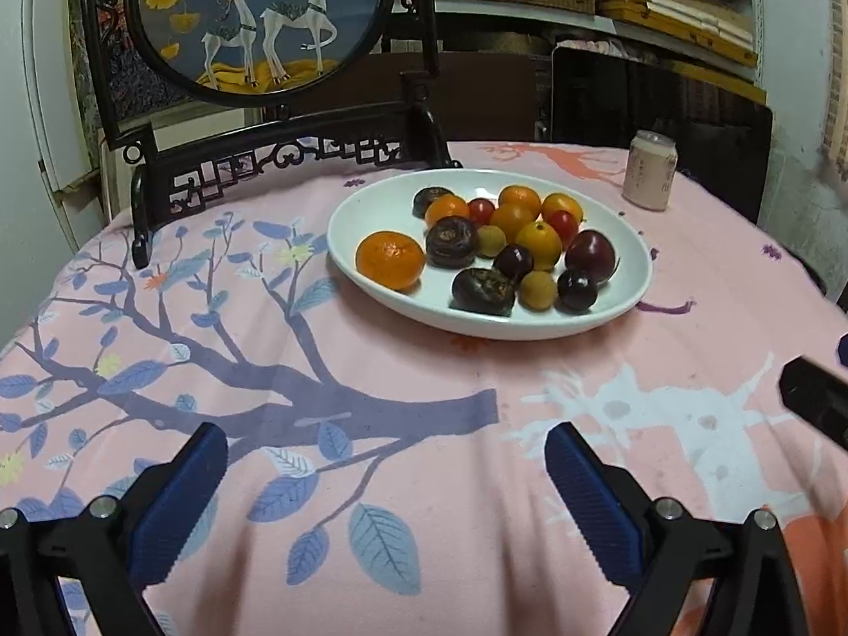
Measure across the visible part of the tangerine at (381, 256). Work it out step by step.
Actual size ≈ 4.5 cm
Edges: (357, 249), (422, 270)
Size in pixels = √((422 - 357)² + (270 - 249)²) = 68 px
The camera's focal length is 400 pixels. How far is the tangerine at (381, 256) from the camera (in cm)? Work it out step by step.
Depth = focal length × actual size / size in pixels = 400 × 4.5 / 68 = 26.5 cm
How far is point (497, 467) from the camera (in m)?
0.171
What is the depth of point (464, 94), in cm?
102.6
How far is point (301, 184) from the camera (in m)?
0.468
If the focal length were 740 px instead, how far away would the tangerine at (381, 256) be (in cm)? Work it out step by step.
Depth = focal length × actual size / size in pixels = 740 × 4.5 / 68 = 49.0 cm
